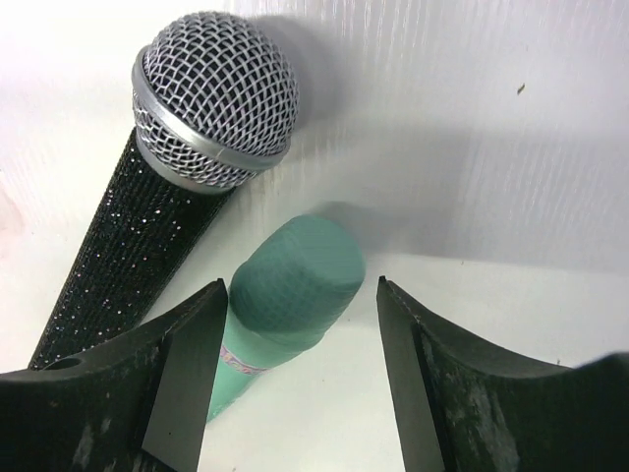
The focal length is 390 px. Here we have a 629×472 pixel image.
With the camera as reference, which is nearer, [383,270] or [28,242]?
[383,270]

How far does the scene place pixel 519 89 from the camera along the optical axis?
127 millimetres

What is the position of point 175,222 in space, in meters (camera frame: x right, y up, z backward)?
(-0.052, 0.006, -0.140)

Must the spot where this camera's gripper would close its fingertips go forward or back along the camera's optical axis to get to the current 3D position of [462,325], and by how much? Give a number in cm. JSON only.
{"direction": "forward", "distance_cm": 3.1}

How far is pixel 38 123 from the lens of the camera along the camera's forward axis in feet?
0.56

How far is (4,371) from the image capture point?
282 millimetres

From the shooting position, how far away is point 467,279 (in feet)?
0.55

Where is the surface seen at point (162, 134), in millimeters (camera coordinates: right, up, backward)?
(-44, 29, -108)

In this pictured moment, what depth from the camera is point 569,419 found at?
42 millimetres

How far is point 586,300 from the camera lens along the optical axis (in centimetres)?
16.2

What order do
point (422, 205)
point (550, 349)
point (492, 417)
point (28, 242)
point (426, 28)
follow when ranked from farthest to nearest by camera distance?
1. point (28, 242)
2. point (550, 349)
3. point (422, 205)
4. point (426, 28)
5. point (492, 417)

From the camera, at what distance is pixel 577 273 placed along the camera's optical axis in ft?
0.51

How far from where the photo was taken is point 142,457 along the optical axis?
0.08 m

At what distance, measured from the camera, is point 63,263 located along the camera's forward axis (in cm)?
21.2

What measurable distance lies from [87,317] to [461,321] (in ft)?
0.55

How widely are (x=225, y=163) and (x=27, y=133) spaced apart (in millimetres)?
122

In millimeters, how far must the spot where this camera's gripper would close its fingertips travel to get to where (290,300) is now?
13

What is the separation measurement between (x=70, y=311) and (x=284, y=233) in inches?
4.14

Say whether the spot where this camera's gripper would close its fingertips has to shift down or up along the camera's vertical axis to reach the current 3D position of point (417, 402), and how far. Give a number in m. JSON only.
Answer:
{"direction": "down", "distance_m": 0.020}

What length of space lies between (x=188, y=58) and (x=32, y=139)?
0.391 feet

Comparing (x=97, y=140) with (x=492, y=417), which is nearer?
(x=492, y=417)

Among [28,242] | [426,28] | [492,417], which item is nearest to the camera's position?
[492,417]

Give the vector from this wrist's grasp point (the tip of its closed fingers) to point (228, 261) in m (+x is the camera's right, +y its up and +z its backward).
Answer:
(-0.037, 0.008, -0.039)

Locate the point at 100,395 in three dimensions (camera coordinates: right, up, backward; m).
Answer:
(-0.035, -0.026, -0.062)

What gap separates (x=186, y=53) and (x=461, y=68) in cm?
8.7
